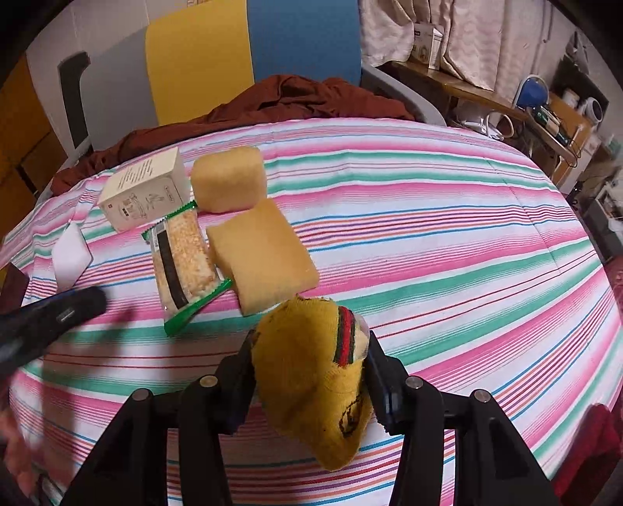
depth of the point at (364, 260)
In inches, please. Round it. 7 in
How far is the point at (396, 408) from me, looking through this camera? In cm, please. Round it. 7 cm
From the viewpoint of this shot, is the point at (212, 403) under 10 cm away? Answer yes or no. yes
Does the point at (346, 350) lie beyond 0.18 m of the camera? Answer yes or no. no
